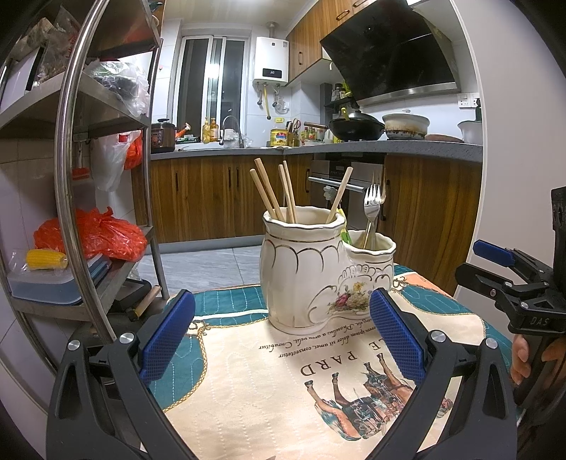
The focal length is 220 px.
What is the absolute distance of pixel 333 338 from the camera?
8.82 inches

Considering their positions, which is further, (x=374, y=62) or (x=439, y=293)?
(x=374, y=62)

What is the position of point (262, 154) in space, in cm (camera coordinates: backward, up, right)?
(-156.0, 58.5, -13.4)

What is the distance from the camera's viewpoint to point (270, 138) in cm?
200.6

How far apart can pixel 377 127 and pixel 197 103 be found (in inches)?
69.27

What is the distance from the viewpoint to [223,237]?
1.677 metres

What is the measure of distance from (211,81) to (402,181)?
7.030 ft

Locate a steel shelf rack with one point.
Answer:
(67, 177)

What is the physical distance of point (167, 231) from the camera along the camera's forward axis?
4.974ft

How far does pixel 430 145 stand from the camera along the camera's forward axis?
465mm

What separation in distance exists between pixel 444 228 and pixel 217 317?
598 mm

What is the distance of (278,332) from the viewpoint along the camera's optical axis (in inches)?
9.21

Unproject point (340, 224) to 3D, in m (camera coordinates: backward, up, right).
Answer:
(-0.201, 0.007, 0.057)

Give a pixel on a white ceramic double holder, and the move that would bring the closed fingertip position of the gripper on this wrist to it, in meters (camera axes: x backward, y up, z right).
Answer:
[311, 272], offset (-0.066, -0.003, 0.029)

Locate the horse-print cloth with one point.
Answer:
(269, 382)

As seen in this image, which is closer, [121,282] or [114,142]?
[121,282]

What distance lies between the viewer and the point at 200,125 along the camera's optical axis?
6.287 feet

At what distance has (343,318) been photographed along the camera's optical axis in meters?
0.254

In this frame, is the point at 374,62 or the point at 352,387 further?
the point at 374,62

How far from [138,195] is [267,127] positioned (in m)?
1.371

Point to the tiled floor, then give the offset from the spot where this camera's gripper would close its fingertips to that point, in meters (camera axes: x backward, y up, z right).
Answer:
(209, 265), offset (-1.314, -0.198, -0.492)
